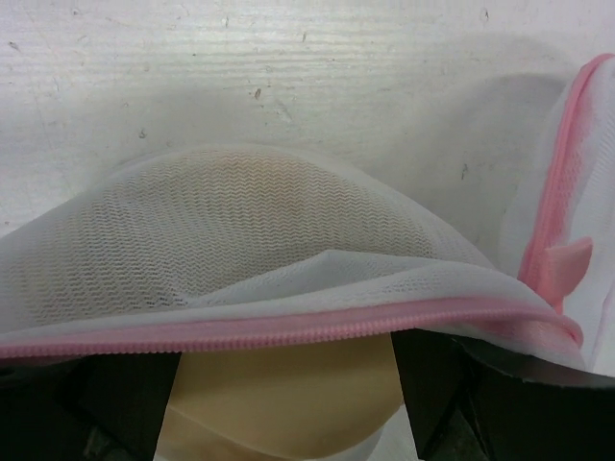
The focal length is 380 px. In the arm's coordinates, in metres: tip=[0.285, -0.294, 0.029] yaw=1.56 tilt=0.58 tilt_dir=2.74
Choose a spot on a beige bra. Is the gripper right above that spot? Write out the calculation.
Beige bra: at (279, 394)
Going straight down, the gripper lands at: (284, 276)
Gap right in the picture ≈ -0.009 m
Gap up in the picture ≈ -0.033 m
Picture right, in the arm's axes = (cos(yaw), sin(yaw)) = (cos(1.56), sin(1.56)) = (0.011, 1.000)
Picture up, in the arm's axes = (-sin(yaw), cos(yaw)) = (-1.000, 0.011)
Move = gap right · picture right + gap up · picture up = -0.009 · (0.011, 1.000) + (-0.033) · (-1.000, 0.011) = (0.033, -0.009) m
Goal = tip + move = (0.285, -0.294) + (0.033, -0.009) = (0.318, -0.303) m
Distance to move = √(0.033² + (-0.009)²) = 0.034 m
Lined up (within 0.02 m)? 0.034 ≥ 0.02, so no
